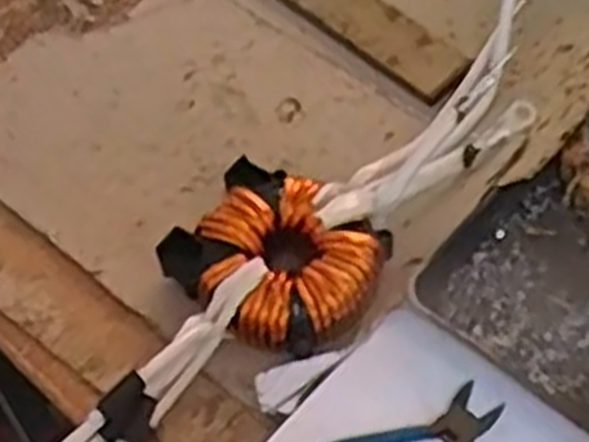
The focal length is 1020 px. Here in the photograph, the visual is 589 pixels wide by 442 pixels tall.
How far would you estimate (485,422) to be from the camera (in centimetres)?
61.4

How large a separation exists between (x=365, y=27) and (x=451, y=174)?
0.170m

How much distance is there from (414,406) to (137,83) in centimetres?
36.1

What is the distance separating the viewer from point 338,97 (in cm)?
79.8

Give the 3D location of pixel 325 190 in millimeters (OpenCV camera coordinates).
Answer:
(21, -21, 688)

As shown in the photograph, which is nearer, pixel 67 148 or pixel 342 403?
pixel 342 403

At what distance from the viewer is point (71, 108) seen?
0.802 metres

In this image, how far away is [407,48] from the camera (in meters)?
0.820

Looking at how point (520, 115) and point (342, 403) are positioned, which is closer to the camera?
point (342, 403)

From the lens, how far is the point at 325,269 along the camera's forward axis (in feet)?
2.160

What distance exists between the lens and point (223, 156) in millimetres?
781

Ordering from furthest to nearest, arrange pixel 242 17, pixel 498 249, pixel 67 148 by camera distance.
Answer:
1. pixel 242 17
2. pixel 67 148
3. pixel 498 249

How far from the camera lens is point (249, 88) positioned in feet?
2.679

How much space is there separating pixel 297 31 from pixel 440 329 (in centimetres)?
32.0

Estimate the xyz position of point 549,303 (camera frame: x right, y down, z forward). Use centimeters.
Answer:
(16.4, 5.3, 66.5)

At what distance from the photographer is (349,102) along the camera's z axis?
796 mm

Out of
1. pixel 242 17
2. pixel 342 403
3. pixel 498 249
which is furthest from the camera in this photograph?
pixel 242 17

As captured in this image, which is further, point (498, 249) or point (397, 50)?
point (397, 50)

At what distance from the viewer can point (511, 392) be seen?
2.033 feet

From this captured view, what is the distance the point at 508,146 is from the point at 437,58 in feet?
0.400

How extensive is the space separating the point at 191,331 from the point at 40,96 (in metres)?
0.284

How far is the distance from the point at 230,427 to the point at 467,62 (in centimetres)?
35.1

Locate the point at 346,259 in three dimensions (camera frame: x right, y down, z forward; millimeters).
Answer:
(34, 25, 668)
